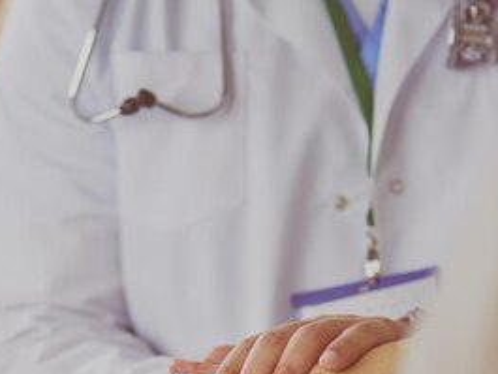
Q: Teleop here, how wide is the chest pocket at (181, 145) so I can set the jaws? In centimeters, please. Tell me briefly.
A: 11 cm, roughly.
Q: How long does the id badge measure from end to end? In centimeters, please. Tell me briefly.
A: Around 12 cm long.
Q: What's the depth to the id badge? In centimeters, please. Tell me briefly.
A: Roughly 226 cm.
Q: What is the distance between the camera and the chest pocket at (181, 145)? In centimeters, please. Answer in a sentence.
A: I'd say 236 cm.
